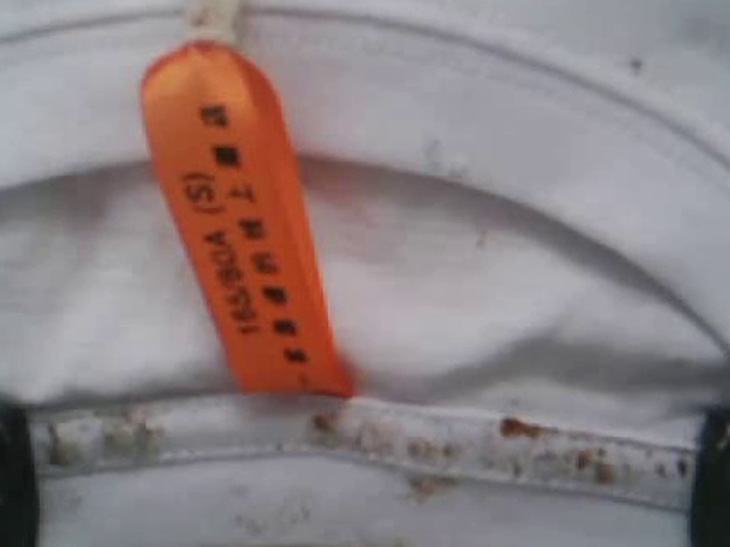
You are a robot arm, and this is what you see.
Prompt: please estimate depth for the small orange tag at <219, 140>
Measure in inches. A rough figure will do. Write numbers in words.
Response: Three inches.

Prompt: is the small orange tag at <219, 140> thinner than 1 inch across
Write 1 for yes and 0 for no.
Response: 1

